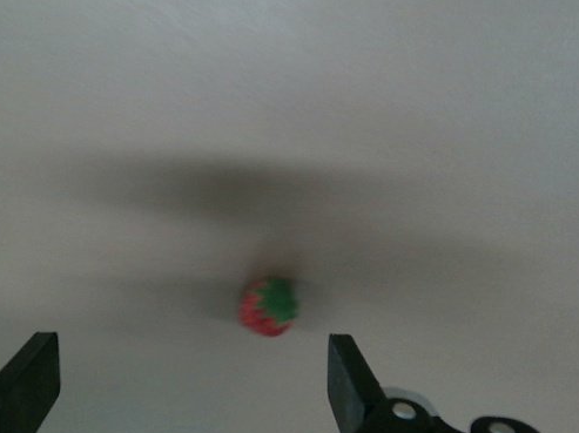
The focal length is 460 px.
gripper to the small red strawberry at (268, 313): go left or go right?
right
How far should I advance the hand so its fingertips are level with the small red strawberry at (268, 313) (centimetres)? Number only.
9.5
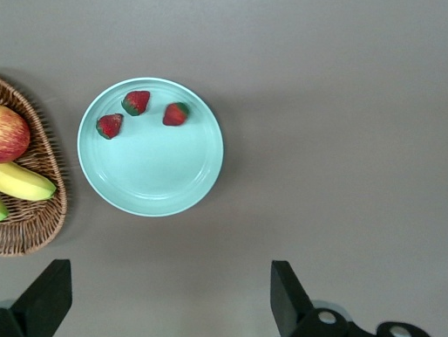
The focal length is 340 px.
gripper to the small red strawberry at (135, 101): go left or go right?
left
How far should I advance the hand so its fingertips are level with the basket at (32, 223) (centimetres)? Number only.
33.8
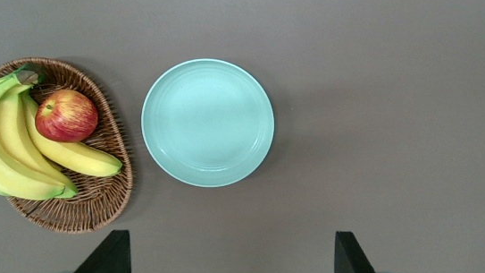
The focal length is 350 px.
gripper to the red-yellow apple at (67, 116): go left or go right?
left
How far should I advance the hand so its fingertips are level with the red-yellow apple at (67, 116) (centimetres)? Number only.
29.8
